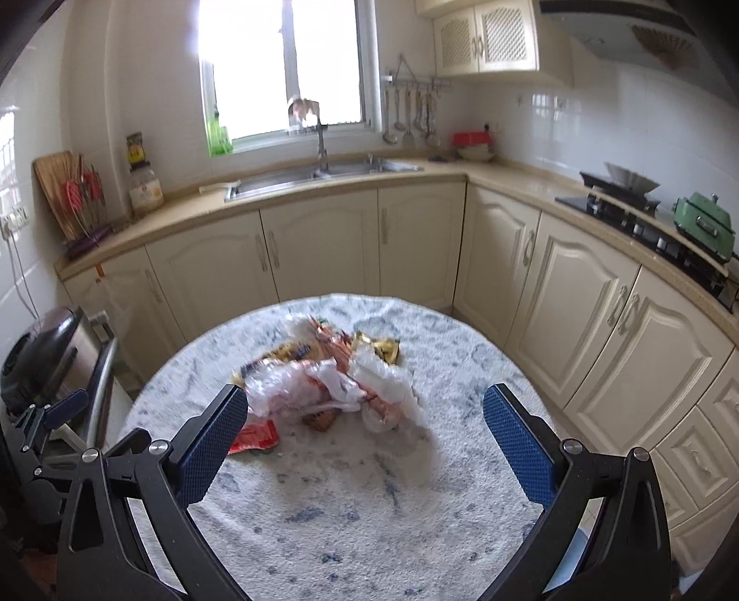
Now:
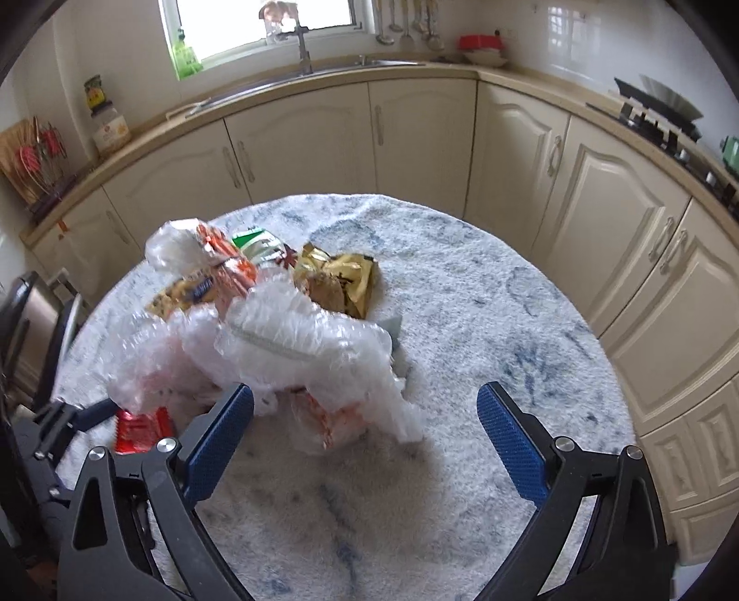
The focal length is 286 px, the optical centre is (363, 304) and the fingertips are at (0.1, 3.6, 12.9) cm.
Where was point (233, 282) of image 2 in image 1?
[337, 348]
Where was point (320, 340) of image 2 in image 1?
[387, 373]
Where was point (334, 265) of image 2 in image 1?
[378, 344]
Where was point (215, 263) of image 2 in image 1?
[324, 338]
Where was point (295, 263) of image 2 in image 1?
[350, 342]
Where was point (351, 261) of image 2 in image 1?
[387, 342]
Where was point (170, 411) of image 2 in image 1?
[275, 422]
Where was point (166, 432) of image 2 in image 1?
[274, 435]
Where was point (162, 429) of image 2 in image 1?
[271, 433]
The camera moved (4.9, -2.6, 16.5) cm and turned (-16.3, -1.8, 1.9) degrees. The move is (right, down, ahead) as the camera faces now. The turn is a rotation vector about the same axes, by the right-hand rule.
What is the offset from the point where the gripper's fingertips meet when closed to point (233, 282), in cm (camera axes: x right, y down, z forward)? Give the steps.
Match in image 1: (337, 348)
Lens distortion: too large to triangulate
Estimated depth ≈ 13.7 cm
Right of the camera ≈ -6.7 cm
Down from the camera ≈ -1.1 cm
From the fingertips = (right, down, depth) − fingertips = (-6.7, -1.1, 13.7) − (0.1, 3.6, 12.9) = (-6.8, -4.7, 0.8) cm
Would closing now pinch that exact spot? no
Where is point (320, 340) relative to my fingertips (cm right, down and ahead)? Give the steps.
Match in image 1: (387, 373)
Lens distortion: small
Without the rotation = (387, 373) rotated by (16.3, 1.8, -1.9) degrees = (396, 289)
Shift in x = 396 − 320 = 76 px
Pixels from centre = 396 − 363 = 33 px
Depth = (focal length × move right − pixels from centre × move ahead) / shift = (286 × 4.9 − 33 × 16.5) / 76 = (1401.4 − 544.5) / 76 = 856.9 / 76 = 11.3 cm
Right of the camera = (x − centre x) × depth / focal length = (320 − 363) × 11.3 / 286 = -1.7 cm
Down from the camera = (y − centre y) × depth / focal length = (340 − 304) × 11.3 / 286 = 1.4 cm
From the fingertips = (right, down, depth) − fingertips = (-1.7, 1.4, 11.3) − (0.1, 3.6, 12.9) = (-1.8, -2.2, -1.6) cm
Would closing now pinch that exact spot? no
